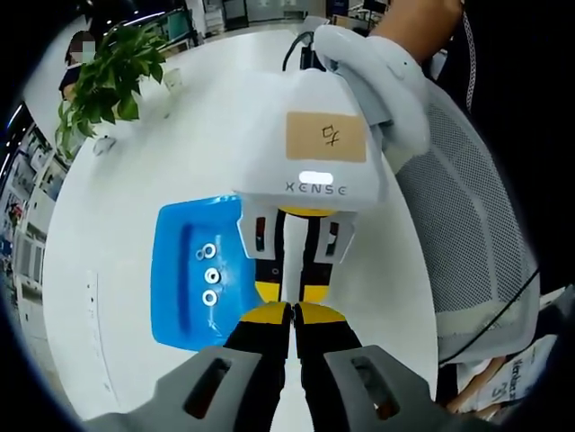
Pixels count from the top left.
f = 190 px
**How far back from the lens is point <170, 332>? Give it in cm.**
Roughly 15.9 centimetres

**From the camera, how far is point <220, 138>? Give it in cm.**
Roughly 32.6 centimetres

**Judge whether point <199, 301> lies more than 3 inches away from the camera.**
Yep

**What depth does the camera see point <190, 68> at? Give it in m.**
Roughly 0.568 metres

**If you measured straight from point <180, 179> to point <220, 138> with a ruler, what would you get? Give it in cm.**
Roughly 11.1 centimetres

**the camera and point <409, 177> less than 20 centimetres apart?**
Nope

